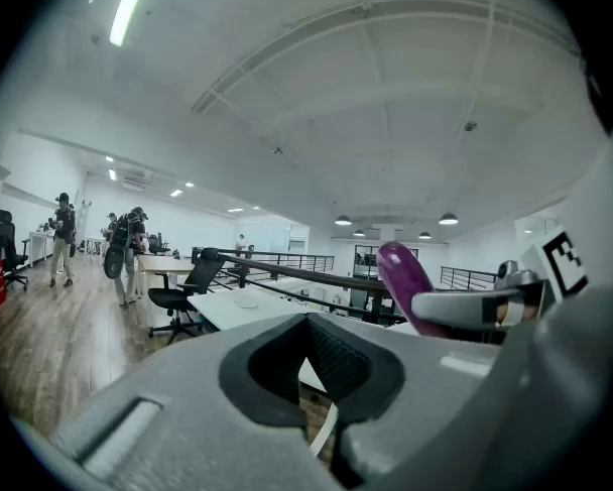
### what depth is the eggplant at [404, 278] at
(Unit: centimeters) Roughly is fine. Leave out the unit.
15

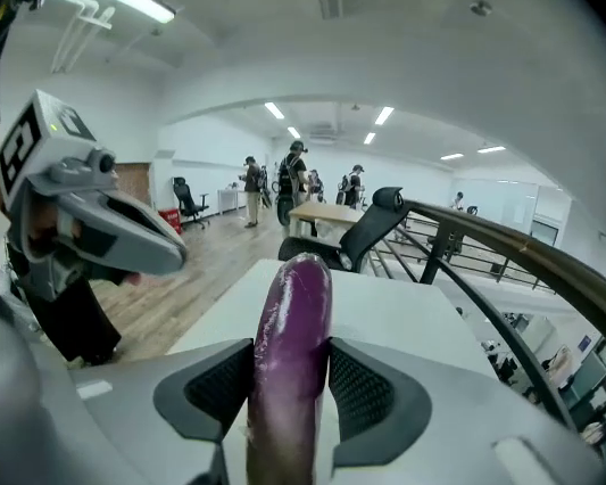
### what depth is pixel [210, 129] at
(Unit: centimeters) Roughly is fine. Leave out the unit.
359

